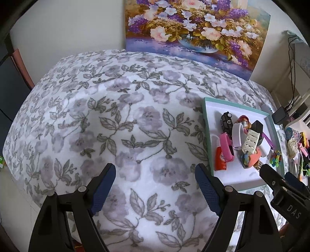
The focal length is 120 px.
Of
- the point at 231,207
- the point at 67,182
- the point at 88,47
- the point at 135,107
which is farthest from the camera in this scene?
the point at 88,47

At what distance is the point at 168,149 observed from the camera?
243 mm

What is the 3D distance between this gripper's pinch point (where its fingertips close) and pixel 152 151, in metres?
0.109

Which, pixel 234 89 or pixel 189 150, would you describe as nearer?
pixel 189 150

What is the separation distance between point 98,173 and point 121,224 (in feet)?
0.367

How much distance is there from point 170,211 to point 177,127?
0.178m

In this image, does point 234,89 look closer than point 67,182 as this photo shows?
No

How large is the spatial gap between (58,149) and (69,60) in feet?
1.835

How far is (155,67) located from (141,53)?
5.61 inches

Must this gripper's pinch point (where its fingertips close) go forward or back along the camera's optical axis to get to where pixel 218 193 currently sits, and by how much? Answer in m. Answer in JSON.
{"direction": "back", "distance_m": 0.063}

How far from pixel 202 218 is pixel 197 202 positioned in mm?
38

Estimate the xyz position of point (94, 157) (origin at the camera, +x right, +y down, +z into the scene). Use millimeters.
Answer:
(-129, 53, 226)

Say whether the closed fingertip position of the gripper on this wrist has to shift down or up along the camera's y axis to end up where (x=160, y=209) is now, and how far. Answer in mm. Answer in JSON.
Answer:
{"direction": "down", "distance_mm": 104}

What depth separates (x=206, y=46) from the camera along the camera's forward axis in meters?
0.350

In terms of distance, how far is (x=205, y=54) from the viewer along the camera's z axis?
37.9 cm

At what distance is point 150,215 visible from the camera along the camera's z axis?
7.12 inches

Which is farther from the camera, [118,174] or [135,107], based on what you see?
[135,107]

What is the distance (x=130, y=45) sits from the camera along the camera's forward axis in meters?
0.413

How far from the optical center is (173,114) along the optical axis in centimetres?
28.3

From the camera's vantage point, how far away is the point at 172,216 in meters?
0.181

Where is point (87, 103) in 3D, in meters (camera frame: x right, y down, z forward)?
(-0.191, -0.084, 0.292)

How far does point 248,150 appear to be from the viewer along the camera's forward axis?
191 mm

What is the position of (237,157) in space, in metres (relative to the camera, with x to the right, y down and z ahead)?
(0.199, 0.059, 0.231)

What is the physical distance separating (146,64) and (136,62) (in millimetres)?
44

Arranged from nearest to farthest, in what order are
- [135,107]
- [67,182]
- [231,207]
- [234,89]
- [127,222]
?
[231,207] → [127,222] → [67,182] → [135,107] → [234,89]

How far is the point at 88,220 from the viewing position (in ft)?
0.148

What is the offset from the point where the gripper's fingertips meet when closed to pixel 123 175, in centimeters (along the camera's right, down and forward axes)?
(-6.0, 4.7, 8.4)
